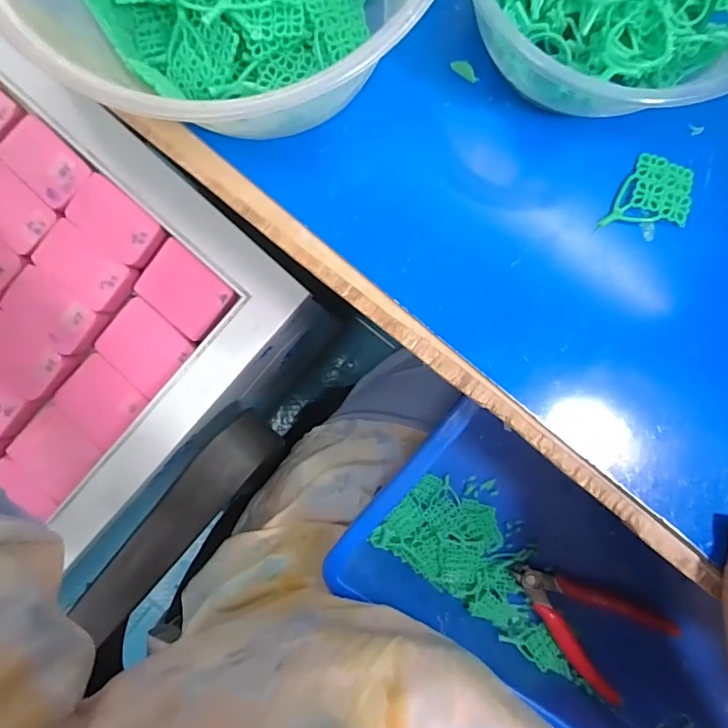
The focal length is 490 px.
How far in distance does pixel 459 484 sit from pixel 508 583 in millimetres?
87

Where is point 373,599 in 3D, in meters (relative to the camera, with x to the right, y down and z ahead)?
(0.006, 0.163, 0.341)

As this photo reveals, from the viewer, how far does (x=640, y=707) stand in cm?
38.3

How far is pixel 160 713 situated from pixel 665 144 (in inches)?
13.07

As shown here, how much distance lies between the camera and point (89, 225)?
1.318 ft

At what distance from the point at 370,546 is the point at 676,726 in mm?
266

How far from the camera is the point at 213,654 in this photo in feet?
0.804

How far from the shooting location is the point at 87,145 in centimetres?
38.0

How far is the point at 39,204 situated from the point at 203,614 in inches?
13.95

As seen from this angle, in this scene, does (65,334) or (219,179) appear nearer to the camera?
(219,179)

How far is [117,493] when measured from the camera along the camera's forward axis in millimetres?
397

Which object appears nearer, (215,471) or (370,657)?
(370,657)

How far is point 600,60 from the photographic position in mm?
178

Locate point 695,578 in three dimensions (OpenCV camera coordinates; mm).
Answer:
(157, 101, 233)

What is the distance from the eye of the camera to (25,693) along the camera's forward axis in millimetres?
188

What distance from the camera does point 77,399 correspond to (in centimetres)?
41.2

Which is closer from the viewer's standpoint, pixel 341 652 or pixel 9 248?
pixel 341 652

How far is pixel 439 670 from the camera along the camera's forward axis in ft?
0.832

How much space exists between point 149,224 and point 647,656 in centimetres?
52.1

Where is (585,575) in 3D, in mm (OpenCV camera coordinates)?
(165, 158, 368)

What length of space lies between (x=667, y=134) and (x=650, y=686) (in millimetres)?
396
